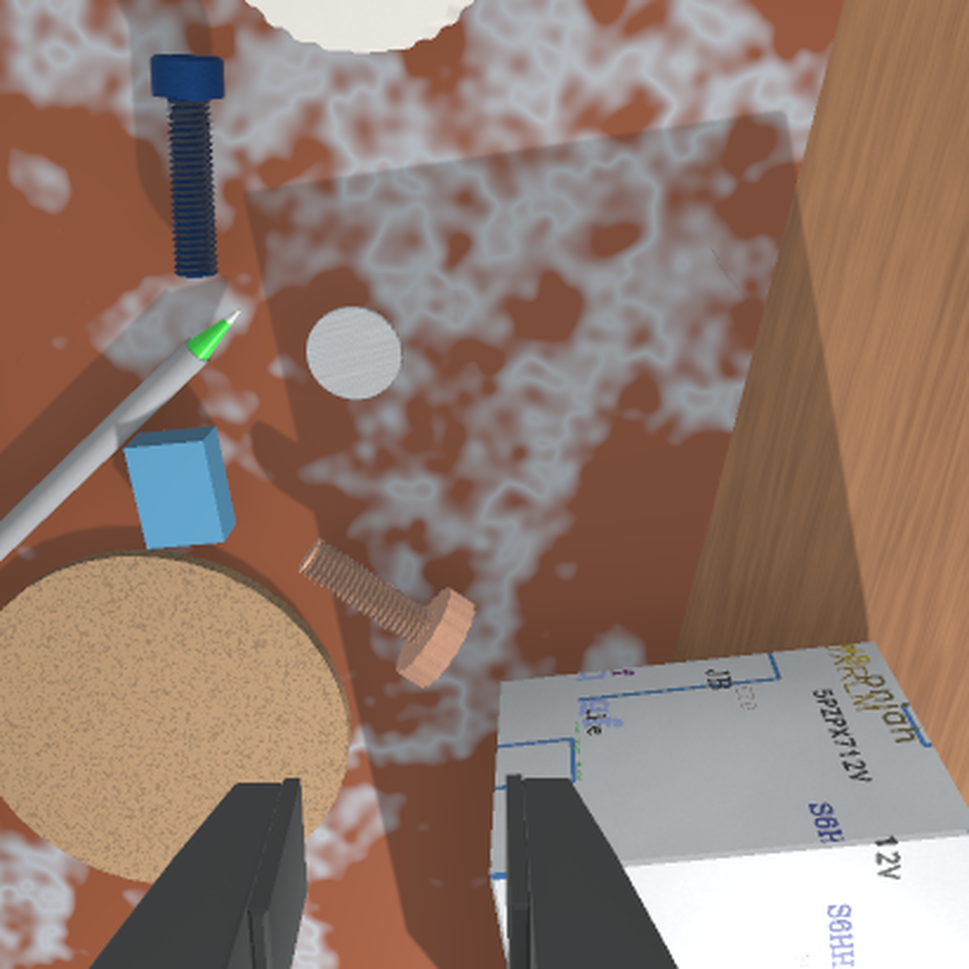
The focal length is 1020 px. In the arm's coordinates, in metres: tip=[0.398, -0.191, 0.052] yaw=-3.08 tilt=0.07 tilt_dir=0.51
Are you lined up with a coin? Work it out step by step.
Coin: pixel (354, 352)
Spot straight below the gripper: (470, 452)
Offset right in the image ≈ -0.027 m
Offset up in the image ≈ 0.027 m
Image right, in the arm's axes = (cos(yaw), sin(yaw)) = (cos(-3.08), sin(-3.08)) = (-0.998, -0.062)
Image up, in the arm's axes = (-sin(yaw), cos(yaw)) = (0.062, -0.998)
Move = offset right × image right + offset up × image up = -0.027 × (-0.998, -0.062) + 0.027 × (0.062, -0.998) = (0.029, -0.025) m
Target = tip + move = (0.398, -0.191) + (0.029, -0.025) = (0.427, -0.216) m
Length of the move = √(0.029² + (-0.025)²) = 0.038 m
Lined up (within 0.02 m)? 0.038 ≥ 0.02, so no
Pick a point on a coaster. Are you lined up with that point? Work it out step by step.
Coaster: pixel (152, 703)
Spot straight below the gripper: (470, 452)
Offset right in the image ≈ -0.086 m
Offset up in the image ≈ -0.072 m
Image right, in the arm's axes = (cos(yaw), sin(yaw)) = (cos(-3.08), sin(-3.08)) = (-0.998, -0.062)
Image up, in the arm's axes = (-sin(yaw), cos(yaw)) = (0.062, -0.998)
Move = offset right × image right + offset up × image up = -0.086 × (-0.998, -0.062) + (-0.072) × (0.062, -0.998) = (0.081, 0.077) m
Target = tip + move = (0.398, -0.191) + (0.081, 0.077) = (0.479, -0.114) m
Length of the move = √(0.081² + 0.077²) = 0.112 m
Lined up (within 0.02 m)? 0.112 ≥ 0.02, so no
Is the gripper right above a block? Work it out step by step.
Block: pixel (180, 486)
Spot straight below the gripper: (470, 452)
Offset right in the image ≈ -0.069 m
Offset up in the image ≈ -0.006 m
Image right, in the arm's axes = (cos(yaw), sin(yaw)) = (cos(-3.08), sin(-3.08)) = (-0.998, -0.062)
Image up, in the arm's axes = (-sin(yaw), cos(yaw)) = (0.062, -0.998)
Move = offset right × image right + offset up × image up = -0.069 × (-0.998, -0.062) + (-0.006) × (0.062, -0.998) = (0.068, 0.010) m
Target = tip + move = (0.398, -0.191) + (0.068, 0.010) = (0.466, -0.181) m
Length of the move = √(0.068² + 0.010²) = 0.069 m
Lined up (within 0.02 m)? 0.069 ≥ 0.02, so no
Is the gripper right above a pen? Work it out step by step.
Pen: pixel (45, 496)
Spot straight below the gripper: (470, 452)
Offset right in the image ≈ -0.105 m
Offset up in the image ≈ -0.011 m
Image right, in the arm's axes = (cos(yaw), sin(yaw)) = (cos(-3.08), sin(-3.08)) = (-0.998, -0.062)
Image up, in the arm's axes = (-sin(yaw), cos(yaw)) = (0.062, -0.998)
Move = offset right × image right + offset up × image up = -0.105 × (-0.998, -0.062) + (-0.011) × (0.062, -0.998) = (0.104, 0.017) m
Target = tip + move = (0.398, -0.191) + (0.104, 0.017) = (0.502, -0.174) m
Length of the move = √(0.104² + 0.017²) = 0.105 m
Lined up (within 0.02 m)? 0.105 ≥ 0.02, so no
